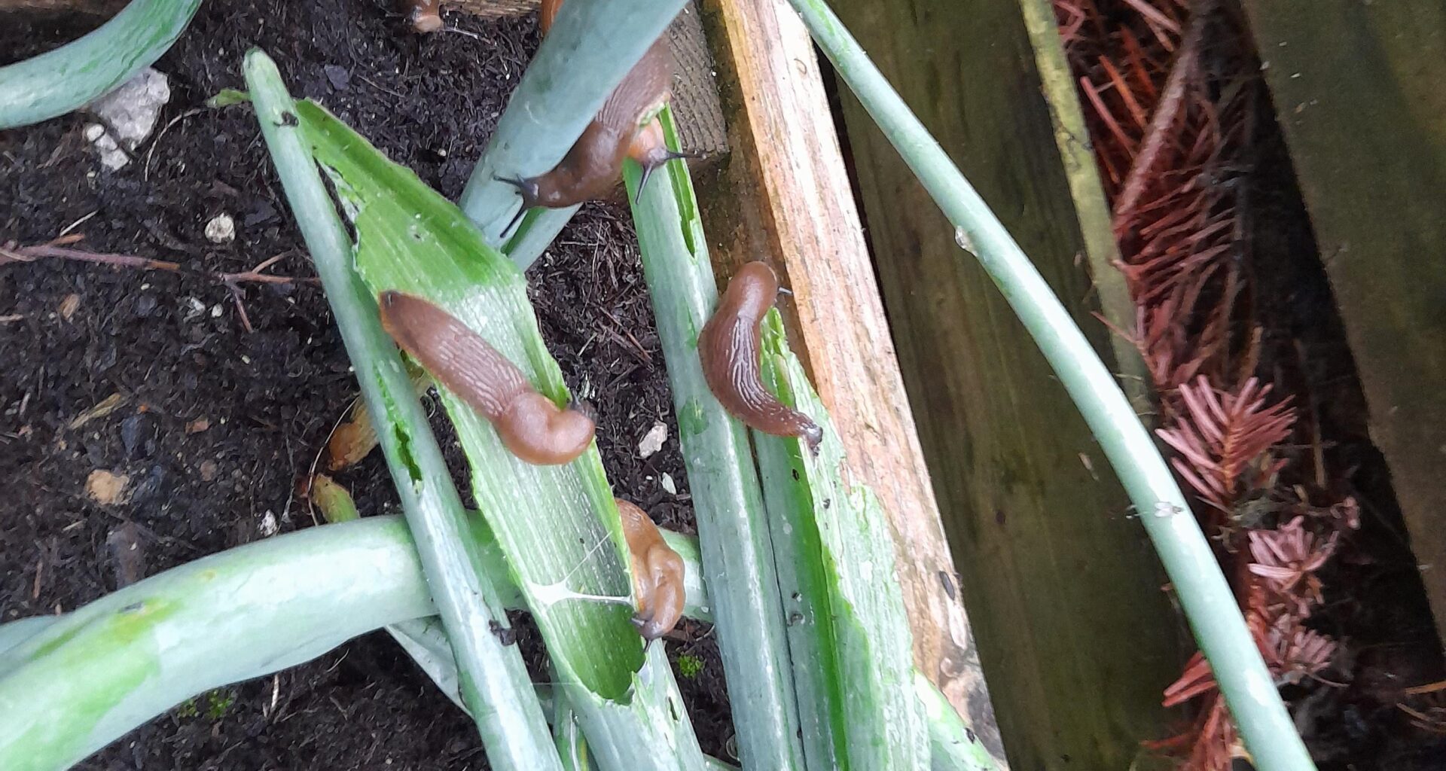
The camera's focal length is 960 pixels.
Is the brown slug seen at (485, 381)'s width under 3 cm? Answer: yes
In actual size, not how it looks in the picture, is the small stone seen at (127, 116) or the brown slug seen at (485, 381) bigger? Use a full sentence. Answer: Comparing the small stone seen at (127, 116) with the brown slug seen at (485, 381) by longest dimension, the larger is the brown slug.
Give me the width of the small stone seen at (127, 116), please. Roughly is fine. Use a full sentence. Answer: The small stone seen at (127, 116) has a width of 2 cm.
How far from the small stone seen at (127, 116) is the brown slug seen at (485, 381)? Roughly is fine. Use a full sentence. Answer: The straight-line distance between the brown slug seen at (485, 381) and the small stone seen at (127, 116) is 17 cm.
how far away is the small stone seen at (127, 116) from the camera in this shot
Roughly is fine. Use a full sentence. Answer: Seen from the camera, the small stone seen at (127, 116) lies at a depth of 30 cm.
